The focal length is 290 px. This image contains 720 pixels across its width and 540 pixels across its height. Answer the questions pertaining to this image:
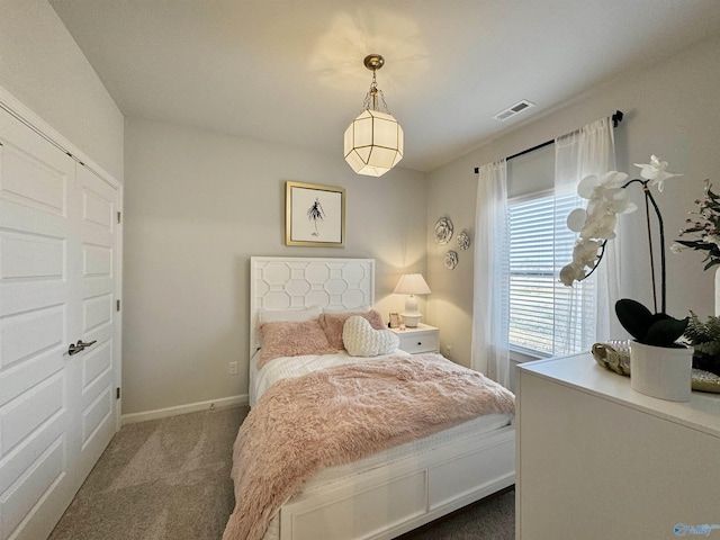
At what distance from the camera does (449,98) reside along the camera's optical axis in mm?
2293

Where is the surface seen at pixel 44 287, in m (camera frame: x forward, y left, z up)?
(1.46, 1.60, -0.09)

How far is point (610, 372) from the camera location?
0.82 meters

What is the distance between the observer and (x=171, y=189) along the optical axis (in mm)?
2705

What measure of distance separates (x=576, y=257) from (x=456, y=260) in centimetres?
281

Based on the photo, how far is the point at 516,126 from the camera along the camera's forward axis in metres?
2.71

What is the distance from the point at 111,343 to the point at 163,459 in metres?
0.99

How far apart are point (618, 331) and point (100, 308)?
12.1ft

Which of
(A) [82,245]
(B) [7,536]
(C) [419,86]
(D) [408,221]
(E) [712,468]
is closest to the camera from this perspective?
(E) [712,468]

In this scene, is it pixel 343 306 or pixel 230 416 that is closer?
pixel 230 416

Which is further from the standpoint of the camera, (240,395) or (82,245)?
(240,395)

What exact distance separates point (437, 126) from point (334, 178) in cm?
124

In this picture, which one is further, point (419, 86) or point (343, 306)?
point (343, 306)

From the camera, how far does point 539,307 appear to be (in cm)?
258

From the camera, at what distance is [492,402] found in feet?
5.49

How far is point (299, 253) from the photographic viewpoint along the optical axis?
3.23 metres

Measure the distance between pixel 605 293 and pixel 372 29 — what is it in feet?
7.55

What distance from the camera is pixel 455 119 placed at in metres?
2.61

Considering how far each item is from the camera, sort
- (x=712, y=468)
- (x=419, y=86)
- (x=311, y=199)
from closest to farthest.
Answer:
(x=712, y=468)
(x=419, y=86)
(x=311, y=199)

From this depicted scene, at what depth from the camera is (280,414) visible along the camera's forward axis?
1.51m

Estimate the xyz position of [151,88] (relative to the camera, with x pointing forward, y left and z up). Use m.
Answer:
(2.19, 1.59, 1.38)

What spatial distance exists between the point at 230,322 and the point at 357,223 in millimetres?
1790

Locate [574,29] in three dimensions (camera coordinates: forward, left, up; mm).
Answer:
(1618, -1205, 1350)
